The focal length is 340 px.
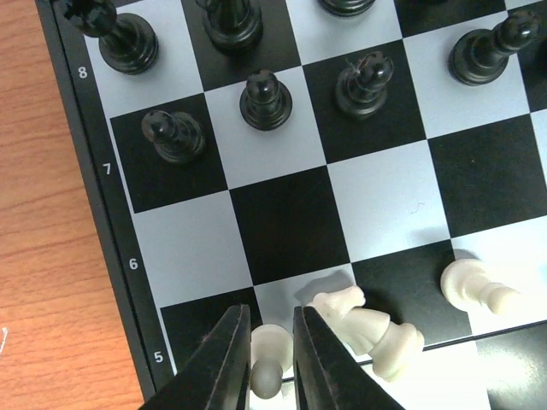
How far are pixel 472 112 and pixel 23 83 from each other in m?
0.156

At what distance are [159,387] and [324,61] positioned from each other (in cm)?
11.7

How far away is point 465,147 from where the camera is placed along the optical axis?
0.333 feet

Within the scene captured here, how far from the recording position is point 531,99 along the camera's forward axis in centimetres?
10.0

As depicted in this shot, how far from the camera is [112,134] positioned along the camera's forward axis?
10.6 cm

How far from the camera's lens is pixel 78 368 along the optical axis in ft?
0.416

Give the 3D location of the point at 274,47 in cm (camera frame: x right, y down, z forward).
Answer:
(0.1, -4.9, 10.3)

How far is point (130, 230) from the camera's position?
0.352ft

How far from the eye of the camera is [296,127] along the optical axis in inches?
4.08

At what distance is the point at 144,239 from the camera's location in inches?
4.23

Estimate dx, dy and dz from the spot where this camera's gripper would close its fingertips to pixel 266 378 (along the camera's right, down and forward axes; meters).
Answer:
(-0.002, 0.007, -0.015)

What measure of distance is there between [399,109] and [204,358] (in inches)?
3.44

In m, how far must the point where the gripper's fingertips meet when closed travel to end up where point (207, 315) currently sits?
0.024

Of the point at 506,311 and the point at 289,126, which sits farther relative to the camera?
the point at 289,126

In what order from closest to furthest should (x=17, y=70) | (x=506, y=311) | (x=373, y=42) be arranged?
(x=506, y=311)
(x=373, y=42)
(x=17, y=70)

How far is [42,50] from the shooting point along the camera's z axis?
122 millimetres

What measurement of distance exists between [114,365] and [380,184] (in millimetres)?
117

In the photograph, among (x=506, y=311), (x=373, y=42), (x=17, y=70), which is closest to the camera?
(x=506, y=311)

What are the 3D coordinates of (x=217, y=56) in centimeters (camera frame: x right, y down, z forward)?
(-1.6, -4.7, 10.4)

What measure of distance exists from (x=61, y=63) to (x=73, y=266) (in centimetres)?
7.1

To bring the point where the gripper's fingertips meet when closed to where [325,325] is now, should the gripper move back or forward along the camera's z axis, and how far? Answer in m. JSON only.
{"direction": "back", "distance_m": 0.019}

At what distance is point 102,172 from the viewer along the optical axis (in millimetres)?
107

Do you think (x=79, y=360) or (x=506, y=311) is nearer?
(x=506, y=311)

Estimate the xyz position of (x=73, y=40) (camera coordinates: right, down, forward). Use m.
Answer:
(-0.063, -0.053, 0.106)

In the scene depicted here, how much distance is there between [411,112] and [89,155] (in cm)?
10.2

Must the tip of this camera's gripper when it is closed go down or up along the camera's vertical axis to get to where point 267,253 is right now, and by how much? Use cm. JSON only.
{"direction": "up", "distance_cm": 2.0}

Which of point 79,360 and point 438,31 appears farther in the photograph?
point 79,360
